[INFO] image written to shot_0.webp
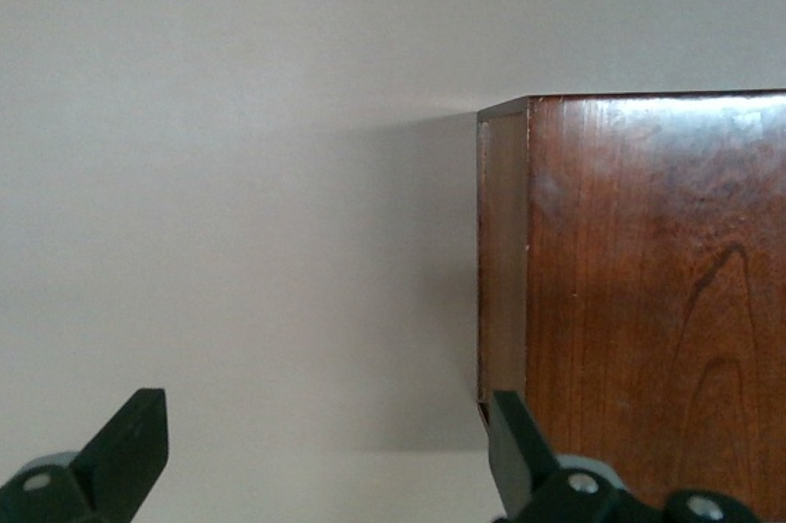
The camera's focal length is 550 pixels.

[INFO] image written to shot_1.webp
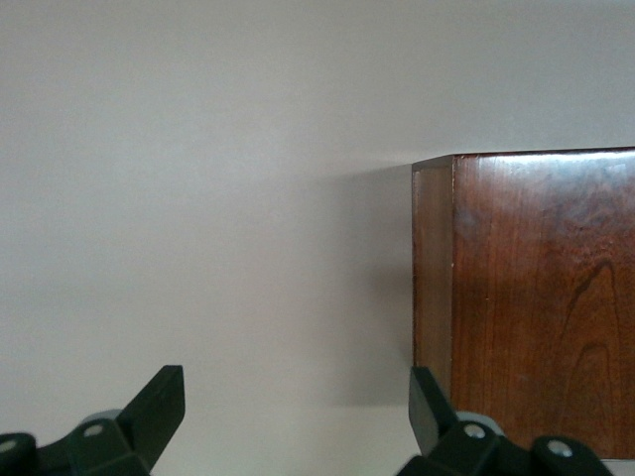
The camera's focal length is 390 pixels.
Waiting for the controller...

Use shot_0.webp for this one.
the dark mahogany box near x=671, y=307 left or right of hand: right
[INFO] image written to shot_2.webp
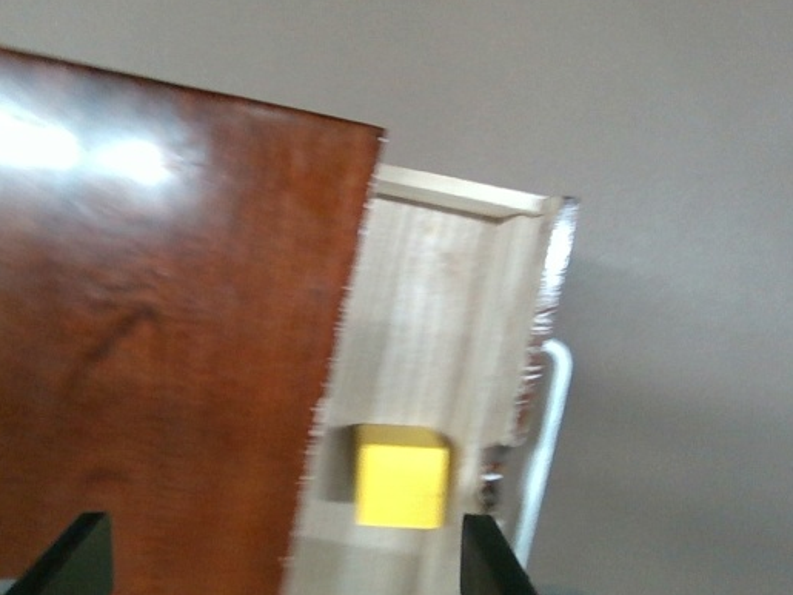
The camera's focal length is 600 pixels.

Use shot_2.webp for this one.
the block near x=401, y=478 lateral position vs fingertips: right by 5.6 cm
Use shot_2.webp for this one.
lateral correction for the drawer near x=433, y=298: right
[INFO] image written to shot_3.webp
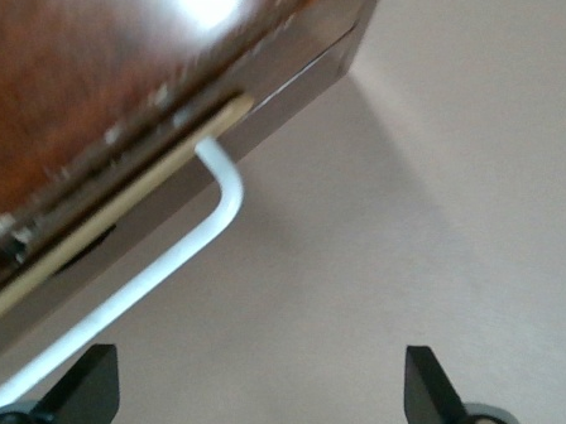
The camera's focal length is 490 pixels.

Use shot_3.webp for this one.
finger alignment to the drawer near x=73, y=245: left by 7.0 cm / up by 3.9 cm
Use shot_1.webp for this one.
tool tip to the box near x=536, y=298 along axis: 23.8 cm
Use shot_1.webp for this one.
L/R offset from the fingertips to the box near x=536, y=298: right by 23.7 cm
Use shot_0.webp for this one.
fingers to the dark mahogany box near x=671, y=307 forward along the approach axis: 25.4 cm
